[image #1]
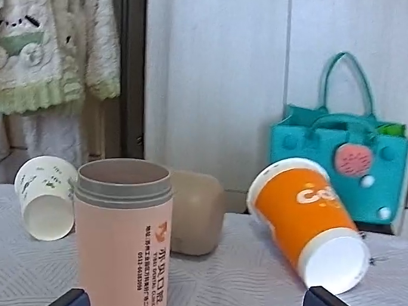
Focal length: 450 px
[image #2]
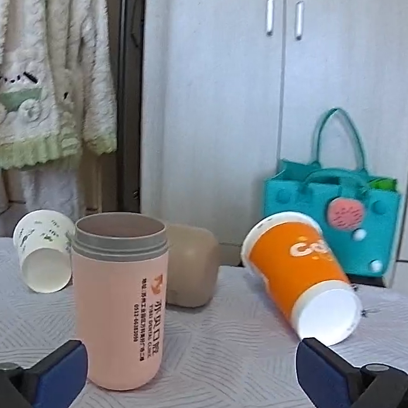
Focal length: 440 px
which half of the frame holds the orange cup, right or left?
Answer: Right
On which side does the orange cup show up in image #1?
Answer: Right
